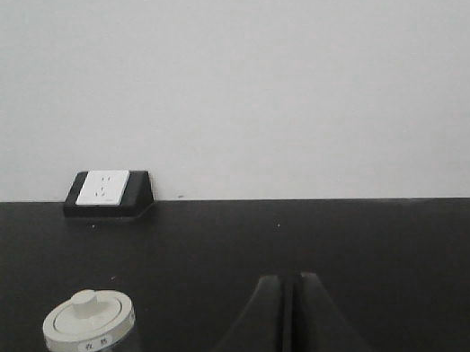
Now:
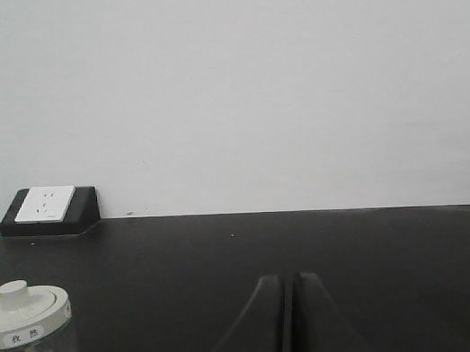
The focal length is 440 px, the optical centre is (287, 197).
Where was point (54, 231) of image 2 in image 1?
[112, 213]
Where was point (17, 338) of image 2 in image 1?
[90, 346]
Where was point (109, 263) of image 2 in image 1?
[163, 251]
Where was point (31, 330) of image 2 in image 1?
[102, 338]
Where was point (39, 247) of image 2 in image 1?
[99, 230]
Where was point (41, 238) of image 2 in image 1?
[100, 220]
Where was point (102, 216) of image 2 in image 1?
[156, 199]
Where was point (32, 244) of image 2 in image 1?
[93, 227]
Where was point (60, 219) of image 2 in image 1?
[117, 203]
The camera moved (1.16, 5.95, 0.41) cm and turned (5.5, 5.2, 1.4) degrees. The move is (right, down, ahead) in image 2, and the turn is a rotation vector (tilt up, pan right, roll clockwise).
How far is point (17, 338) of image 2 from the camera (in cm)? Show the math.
In image 1: (90, 346)
Lens distortion: small
Without the rotation = (90, 346) rotated by (-5.5, -5.2, -1.4) degrees = (35, 409)
Disparity in y = 409 − 338 = 71 px
Pixels from centre = 409 − 197 = 212 px
Depth = (focal length × move down − pixels from centre × move ahead) ÷ disparity = (440 × 5.95 − 212 × 0.41) ÷ 71 = (2618 − 86.92) ÷ 71 = 2531.08 ÷ 71 = 35.6 cm
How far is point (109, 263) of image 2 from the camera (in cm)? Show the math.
In image 1: (163, 251)
Lens distortion: small
Without the rotation = (163, 251) rotated by (-5.5, -5.2, -1.4) degrees = (118, 301)
Disparity in y = 301 − 263 = 38 px
Pixels from centre = 301 − 197 = 104 px
Depth = (focal length × move down − pixels from centre × move ahead) ÷ disparity = (440 × 5.95 − 104 × 0.41) ÷ 38 = (2618 − 42.64) ÷ 38 = 2575.36 ÷ 38 = 67.8 cm
